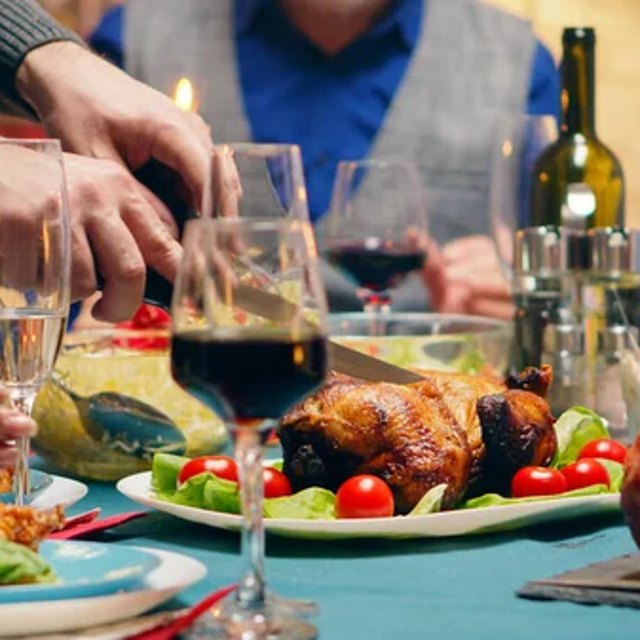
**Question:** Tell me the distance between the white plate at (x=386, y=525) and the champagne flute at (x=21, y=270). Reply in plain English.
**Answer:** Approximately 0.9 ft.

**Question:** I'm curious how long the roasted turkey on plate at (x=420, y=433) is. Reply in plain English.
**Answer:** It's 0.6 ft long.

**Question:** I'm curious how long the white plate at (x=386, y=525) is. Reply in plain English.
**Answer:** 1.0 ft end to end.

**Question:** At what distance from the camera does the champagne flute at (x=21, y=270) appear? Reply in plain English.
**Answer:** Estimated at 4.7 ft.

